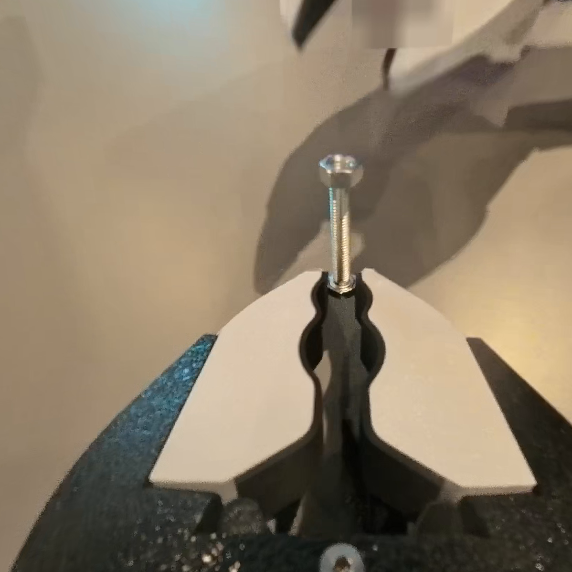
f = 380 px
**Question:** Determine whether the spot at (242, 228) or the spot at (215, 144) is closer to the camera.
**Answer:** the spot at (242, 228)

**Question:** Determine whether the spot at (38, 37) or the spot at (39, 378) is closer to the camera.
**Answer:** the spot at (39, 378)

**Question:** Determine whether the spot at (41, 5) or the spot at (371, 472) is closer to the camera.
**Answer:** the spot at (371, 472)

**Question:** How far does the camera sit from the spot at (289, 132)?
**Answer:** roughly 21.7 centimeters

